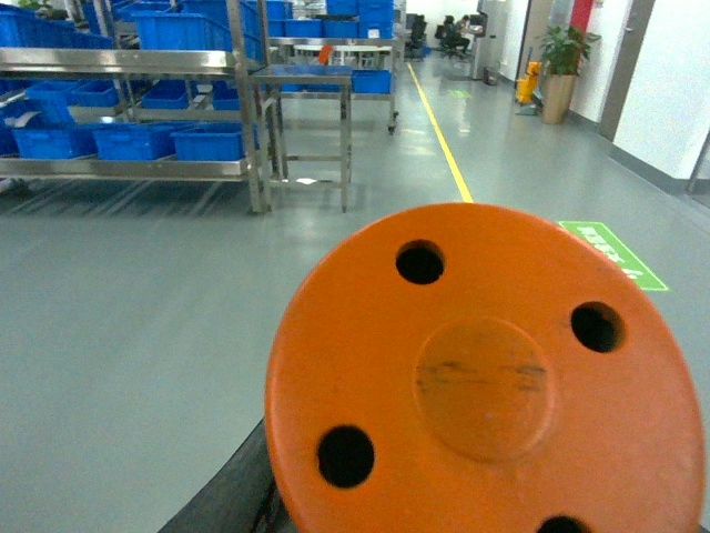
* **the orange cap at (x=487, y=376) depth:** 7.5 cm
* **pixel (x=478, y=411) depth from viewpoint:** 7.2 cm
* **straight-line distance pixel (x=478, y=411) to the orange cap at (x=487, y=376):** 0.6 cm
